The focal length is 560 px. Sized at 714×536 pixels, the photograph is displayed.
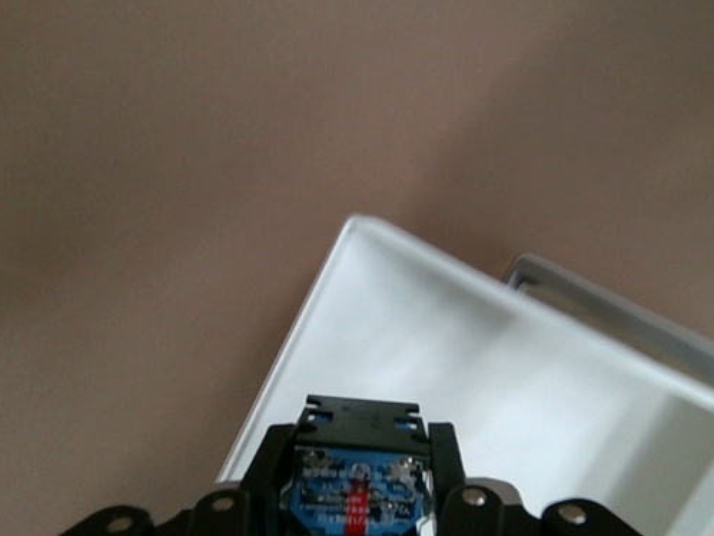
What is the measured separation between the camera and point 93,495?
1.318 ft

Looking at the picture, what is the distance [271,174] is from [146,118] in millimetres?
81

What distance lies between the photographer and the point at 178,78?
0.337 m

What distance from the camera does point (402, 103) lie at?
13.91 inches

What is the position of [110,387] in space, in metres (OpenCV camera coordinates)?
(-0.164, 0.080, 0.384)

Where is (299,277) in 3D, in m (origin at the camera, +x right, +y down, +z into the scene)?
(-0.038, 0.006, 0.376)

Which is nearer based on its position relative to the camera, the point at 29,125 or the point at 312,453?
the point at 312,453

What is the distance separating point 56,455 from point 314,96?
29.6 centimetres

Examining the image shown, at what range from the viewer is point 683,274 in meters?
0.404

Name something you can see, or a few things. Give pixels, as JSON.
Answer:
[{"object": "open drawer", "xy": [408, 336]}]

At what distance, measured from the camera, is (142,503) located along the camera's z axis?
40.8 centimetres

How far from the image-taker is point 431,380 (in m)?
0.355

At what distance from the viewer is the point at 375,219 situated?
372 millimetres

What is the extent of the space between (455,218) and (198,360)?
20.0 cm

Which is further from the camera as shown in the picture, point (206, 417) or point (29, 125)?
point (206, 417)

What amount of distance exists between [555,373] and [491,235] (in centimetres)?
10.3

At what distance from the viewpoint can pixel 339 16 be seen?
1.103 ft

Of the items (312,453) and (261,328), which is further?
(261,328)
